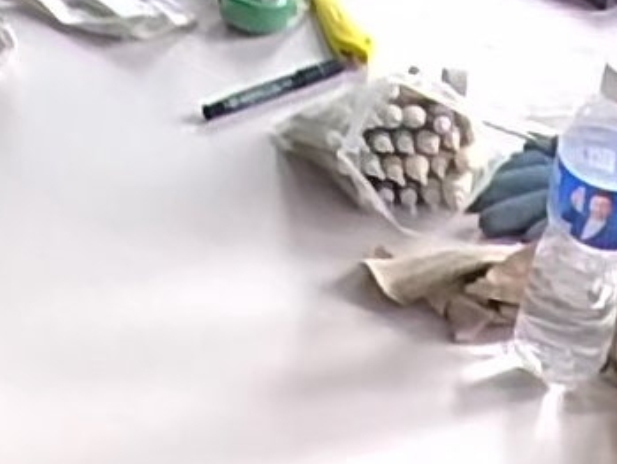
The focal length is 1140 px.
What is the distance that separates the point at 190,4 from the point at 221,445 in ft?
1.899

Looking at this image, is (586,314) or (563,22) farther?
(563,22)

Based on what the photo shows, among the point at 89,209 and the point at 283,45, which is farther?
the point at 283,45

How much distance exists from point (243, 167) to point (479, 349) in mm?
284

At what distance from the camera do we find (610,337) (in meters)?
0.768

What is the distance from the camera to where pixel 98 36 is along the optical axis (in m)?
1.107

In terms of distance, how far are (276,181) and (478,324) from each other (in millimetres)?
237

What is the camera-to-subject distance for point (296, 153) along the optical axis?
3.115 ft

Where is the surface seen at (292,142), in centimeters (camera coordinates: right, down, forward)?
(-1.3, -7.4, 94.3)

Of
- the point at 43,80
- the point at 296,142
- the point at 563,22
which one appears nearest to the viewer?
the point at 296,142

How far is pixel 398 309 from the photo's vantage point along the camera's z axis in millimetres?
802

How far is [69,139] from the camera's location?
0.967 metres

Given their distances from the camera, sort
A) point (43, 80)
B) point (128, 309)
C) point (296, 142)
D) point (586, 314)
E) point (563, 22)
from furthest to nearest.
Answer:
1. point (563, 22)
2. point (43, 80)
3. point (296, 142)
4. point (128, 309)
5. point (586, 314)

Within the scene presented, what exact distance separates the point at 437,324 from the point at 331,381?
0.311 ft

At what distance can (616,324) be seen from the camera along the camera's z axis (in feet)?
2.512

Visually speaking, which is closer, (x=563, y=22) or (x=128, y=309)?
(x=128, y=309)

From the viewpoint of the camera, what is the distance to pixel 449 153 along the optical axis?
2.954ft

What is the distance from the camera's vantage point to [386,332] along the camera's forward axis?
78.5 cm

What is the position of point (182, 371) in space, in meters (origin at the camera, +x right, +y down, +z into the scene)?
(-0.081, 0.090, 0.749)

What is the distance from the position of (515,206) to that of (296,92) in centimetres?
26.4

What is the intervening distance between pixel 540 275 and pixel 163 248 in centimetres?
30.1

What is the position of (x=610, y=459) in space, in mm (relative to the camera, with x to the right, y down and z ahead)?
(189, 142, 709)

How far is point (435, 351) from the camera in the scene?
0.779m
